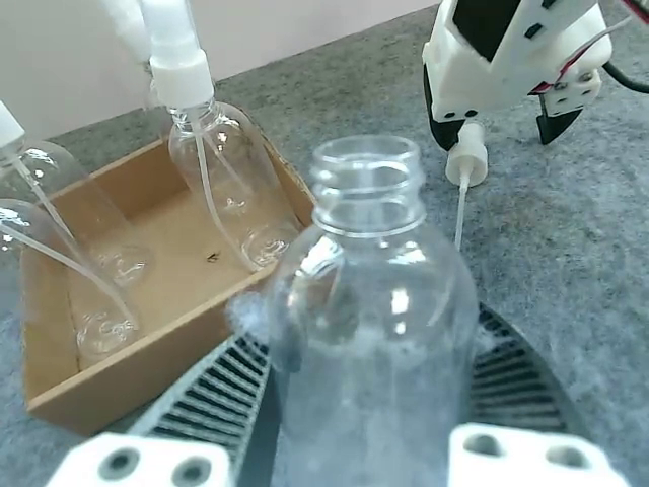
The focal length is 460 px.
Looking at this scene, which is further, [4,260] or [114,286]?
[114,286]

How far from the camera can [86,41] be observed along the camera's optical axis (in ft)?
1.246

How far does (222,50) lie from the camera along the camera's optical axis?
1.335 ft

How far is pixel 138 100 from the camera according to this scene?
0.423m

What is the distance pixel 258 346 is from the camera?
0.368 ft

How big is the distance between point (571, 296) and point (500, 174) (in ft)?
0.287

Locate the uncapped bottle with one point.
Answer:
[369, 263]

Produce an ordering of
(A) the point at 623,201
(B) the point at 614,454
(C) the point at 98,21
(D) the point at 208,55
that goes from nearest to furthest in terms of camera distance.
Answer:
(B) the point at 614,454
(A) the point at 623,201
(C) the point at 98,21
(D) the point at 208,55

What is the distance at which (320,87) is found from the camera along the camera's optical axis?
0.375m

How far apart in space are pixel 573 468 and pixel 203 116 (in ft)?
0.568

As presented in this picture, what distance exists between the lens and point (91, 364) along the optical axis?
0.245m

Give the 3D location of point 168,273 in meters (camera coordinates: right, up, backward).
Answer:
(-0.094, -0.019, -0.277)

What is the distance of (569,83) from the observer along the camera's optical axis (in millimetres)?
204

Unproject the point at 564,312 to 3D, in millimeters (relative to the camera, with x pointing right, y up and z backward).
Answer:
(107, -31, -205)

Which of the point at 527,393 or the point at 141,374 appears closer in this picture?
the point at 527,393

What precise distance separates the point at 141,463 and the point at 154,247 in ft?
0.779

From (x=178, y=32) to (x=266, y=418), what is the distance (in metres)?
0.140

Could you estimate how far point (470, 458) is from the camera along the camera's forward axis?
2.85 inches
